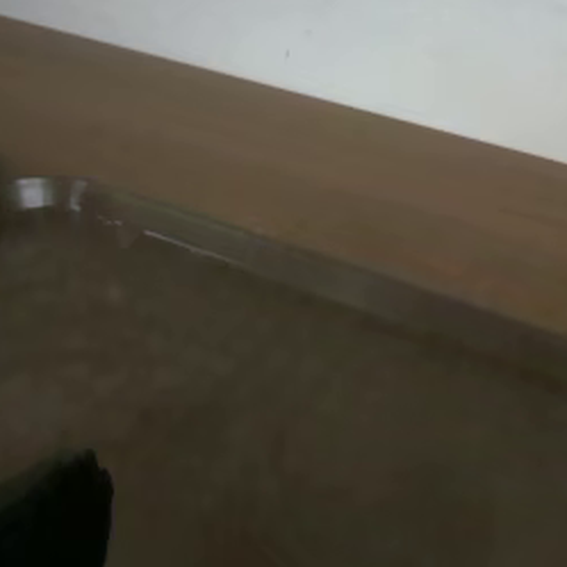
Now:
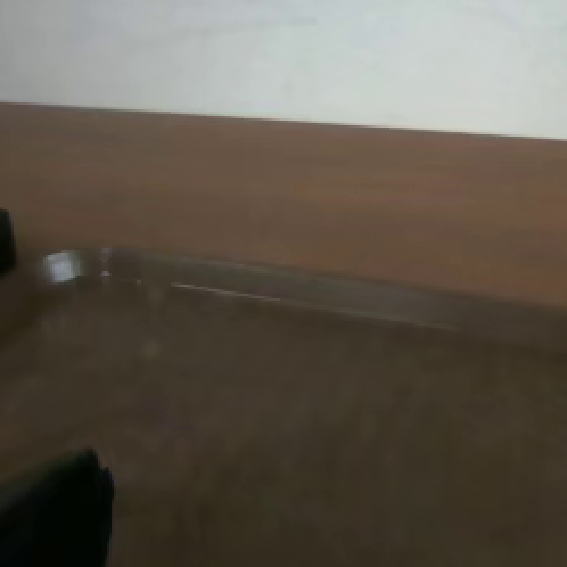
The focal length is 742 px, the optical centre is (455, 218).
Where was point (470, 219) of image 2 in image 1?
[451, 221]
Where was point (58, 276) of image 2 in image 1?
[26, 202]
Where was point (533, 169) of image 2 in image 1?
[519, 183]
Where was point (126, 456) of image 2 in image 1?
[74, 398]
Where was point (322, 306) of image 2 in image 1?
[293, 280]
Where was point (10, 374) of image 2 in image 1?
out of view
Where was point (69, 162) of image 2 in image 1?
[52, 88]
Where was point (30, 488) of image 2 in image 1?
on the gripper
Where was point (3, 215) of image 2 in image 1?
out of view
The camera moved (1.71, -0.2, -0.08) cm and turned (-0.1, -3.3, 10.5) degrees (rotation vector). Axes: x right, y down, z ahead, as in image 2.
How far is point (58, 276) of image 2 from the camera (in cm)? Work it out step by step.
Same point in image 1: (26, 202)
Lens distortion: small
Without the rotation = (26, 202) rotated by (0.1, 3.3, -10.5) degrees = (85, 273)
Disparity in x = 85 - 58 = 27 px
Pixels from centre = 85 - 455 = -370 px
Depth = (focal length × move right - pixels from centre × move ahead) / disparity = (742 × 1.71 - (-370) × (-0.08)) / 27 = (1268.82 - 29.6) / 27 = 1239.22 / 27 = 45.9 cm
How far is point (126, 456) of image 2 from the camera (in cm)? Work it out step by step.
Same point in image 1: (74, 398)
Lens distortion: small
Without the rotation = (74, 398) rotated by (0.1, 3.3, -10.5) degrees = (164, 453)
Disparity in x = 164 - 126 = 38 px
Pixels from centre = 164 - 455 = -291 px
Depth = (focal length × move right - pixels from centre × move ahead) / disparity = (742 × 1.71 - (-291) × (-0.08)) / 38 = (1268.82 - 23.28) / 38 = 1245.54 / 38 = 32.8 cm
